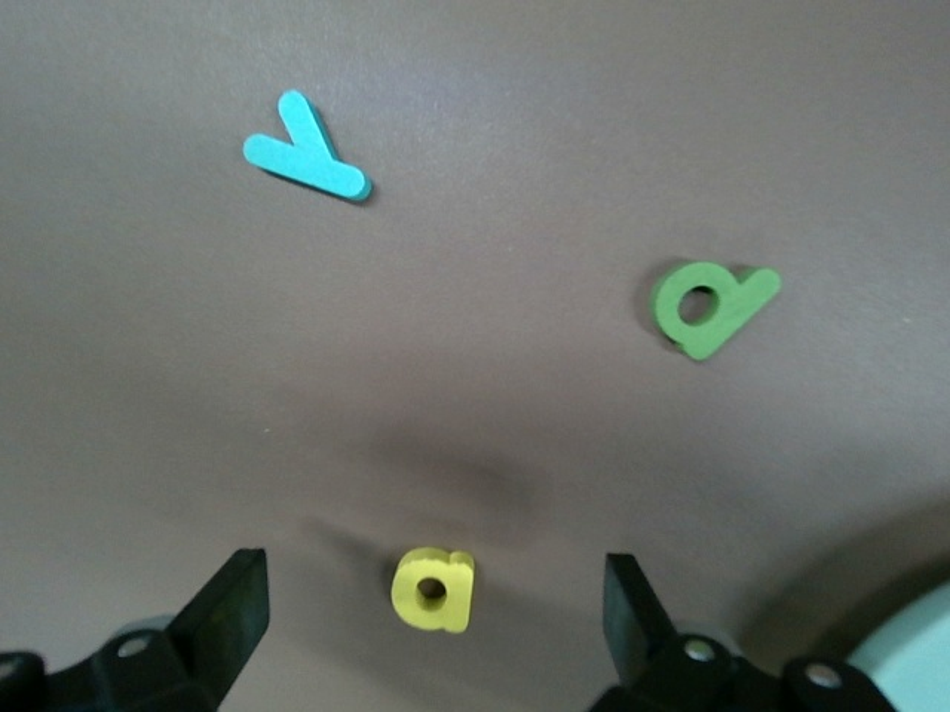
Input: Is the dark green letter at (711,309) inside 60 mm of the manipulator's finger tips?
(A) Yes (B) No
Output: B
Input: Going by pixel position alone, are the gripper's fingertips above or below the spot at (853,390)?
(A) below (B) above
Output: A
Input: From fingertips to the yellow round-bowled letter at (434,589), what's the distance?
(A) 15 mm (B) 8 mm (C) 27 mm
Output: C
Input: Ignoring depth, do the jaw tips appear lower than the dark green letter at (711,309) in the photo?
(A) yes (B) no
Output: A
